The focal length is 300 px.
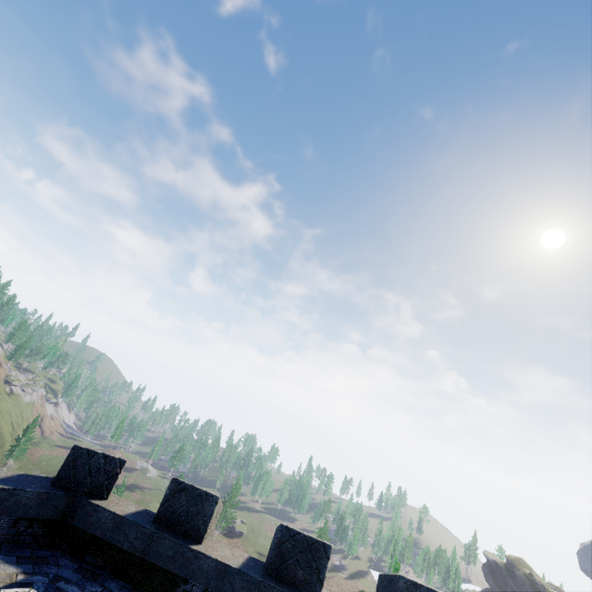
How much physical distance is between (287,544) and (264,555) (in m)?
94.6

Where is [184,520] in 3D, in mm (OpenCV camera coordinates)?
(-2758, 5550, 7324)

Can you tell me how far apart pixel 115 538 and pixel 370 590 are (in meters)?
105

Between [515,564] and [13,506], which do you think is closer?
[13,506]

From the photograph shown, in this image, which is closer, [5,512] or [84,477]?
[5,512]

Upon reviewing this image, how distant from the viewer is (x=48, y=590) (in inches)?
224

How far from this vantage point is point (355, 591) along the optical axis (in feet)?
246

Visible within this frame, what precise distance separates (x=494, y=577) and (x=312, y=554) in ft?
357

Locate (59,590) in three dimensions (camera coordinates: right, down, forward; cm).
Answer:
(-462, 576, 579)

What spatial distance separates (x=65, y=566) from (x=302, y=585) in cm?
523

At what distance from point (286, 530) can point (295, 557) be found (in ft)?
1.87

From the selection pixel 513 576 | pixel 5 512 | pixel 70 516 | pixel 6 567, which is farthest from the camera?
pixel 513 576

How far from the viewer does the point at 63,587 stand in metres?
5.88

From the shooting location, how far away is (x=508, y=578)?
73250 mm

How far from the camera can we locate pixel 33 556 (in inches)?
252

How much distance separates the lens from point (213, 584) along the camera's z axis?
662cm

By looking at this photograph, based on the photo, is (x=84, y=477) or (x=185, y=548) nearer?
(x=185, y=548)

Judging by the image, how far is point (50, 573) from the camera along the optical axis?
606 cm

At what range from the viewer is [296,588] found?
6844mm

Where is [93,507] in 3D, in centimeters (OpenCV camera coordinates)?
(-488, 510, 715)

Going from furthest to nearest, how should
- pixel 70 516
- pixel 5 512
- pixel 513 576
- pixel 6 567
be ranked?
1. pixel 513 576
2. pixel 70 516
3. pixel 5 512
4. pixel 6 567

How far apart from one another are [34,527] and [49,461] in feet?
336

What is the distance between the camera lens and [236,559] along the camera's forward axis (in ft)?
23.4
